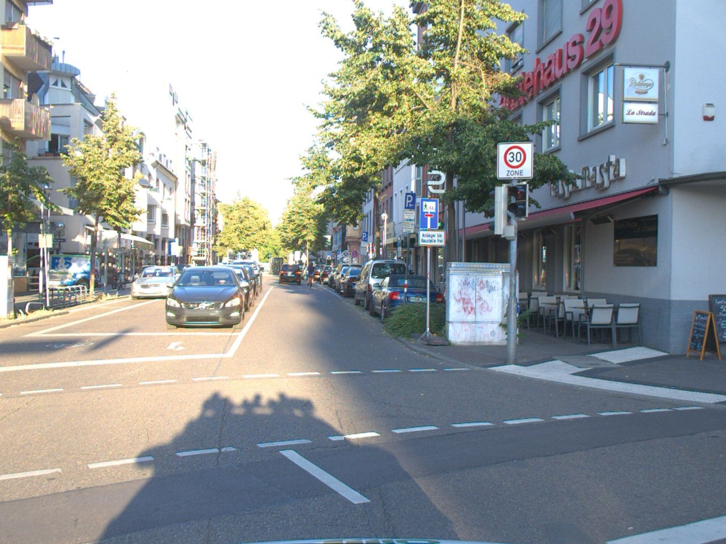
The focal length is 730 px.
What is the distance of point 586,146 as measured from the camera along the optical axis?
18.5 m

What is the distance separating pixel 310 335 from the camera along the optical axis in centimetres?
1599

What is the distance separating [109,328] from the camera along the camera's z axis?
678 inches

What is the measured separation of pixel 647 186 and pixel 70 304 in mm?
19941

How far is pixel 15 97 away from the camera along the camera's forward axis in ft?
109

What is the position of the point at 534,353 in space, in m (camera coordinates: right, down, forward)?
(3.10, 1.41, 13.34)

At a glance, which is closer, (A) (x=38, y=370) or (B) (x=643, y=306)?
(A) (x=38, y=370)

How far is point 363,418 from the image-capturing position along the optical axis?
740cm

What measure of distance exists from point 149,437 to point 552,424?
385 cm

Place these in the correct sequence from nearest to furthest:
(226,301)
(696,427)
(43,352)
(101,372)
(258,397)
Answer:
(696,427) < (258,397) < (101,372) < (43,352) < (226,301)

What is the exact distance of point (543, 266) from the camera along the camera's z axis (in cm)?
2224

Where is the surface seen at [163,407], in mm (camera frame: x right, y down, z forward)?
(-2135, 1383, 7789)

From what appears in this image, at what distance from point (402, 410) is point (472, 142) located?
8250 millimetres

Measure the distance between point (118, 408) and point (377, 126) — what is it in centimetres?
1181

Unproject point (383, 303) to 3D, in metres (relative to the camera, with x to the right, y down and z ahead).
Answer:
(0.59, 0.87, 21.63)

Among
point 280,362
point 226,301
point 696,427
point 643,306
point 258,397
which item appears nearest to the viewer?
point 696,427

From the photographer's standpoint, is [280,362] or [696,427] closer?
[696,427]

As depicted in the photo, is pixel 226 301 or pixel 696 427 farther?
pixel 226 301

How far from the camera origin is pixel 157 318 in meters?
19.6

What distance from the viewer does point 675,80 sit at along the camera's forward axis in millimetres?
14306

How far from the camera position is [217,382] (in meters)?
9.32

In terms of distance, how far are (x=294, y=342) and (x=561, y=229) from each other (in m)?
9.25

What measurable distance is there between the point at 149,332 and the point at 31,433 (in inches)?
381
